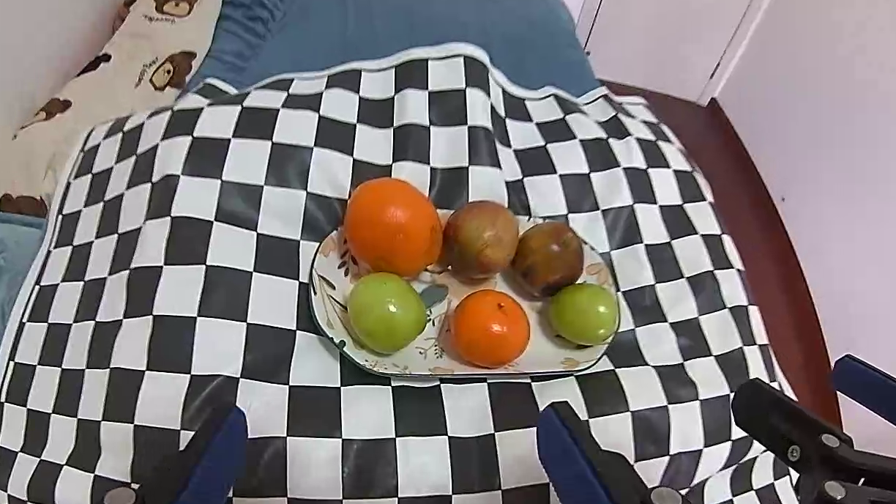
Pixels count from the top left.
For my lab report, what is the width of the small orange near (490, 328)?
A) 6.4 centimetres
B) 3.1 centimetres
A
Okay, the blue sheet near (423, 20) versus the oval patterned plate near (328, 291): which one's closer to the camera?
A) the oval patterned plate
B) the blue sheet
A
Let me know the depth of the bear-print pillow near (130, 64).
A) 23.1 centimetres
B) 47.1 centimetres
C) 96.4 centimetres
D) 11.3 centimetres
C
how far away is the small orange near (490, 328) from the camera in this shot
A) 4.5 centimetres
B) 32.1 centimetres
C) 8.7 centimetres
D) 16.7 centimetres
B
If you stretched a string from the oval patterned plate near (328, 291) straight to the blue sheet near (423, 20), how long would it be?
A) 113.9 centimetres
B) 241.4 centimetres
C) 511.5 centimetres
A
